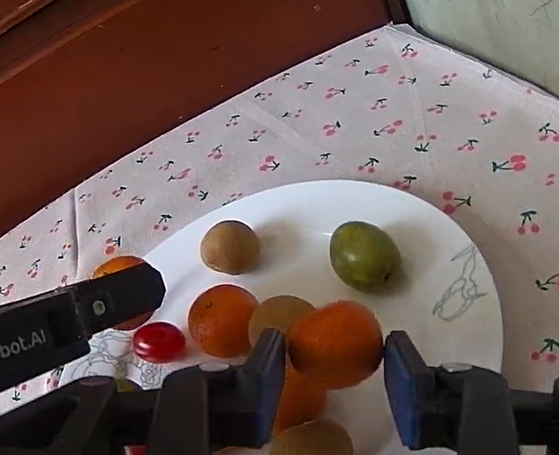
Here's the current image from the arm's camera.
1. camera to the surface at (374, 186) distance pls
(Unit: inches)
10.3 inches.
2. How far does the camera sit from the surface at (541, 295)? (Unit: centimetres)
19.7 centimetres.
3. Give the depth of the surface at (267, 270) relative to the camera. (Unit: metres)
0.264 metres.
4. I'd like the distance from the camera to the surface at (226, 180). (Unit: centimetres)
34.6 centimetres.
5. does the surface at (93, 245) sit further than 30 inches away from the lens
Nope.
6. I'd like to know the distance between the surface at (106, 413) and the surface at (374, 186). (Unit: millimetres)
200 millimetres.
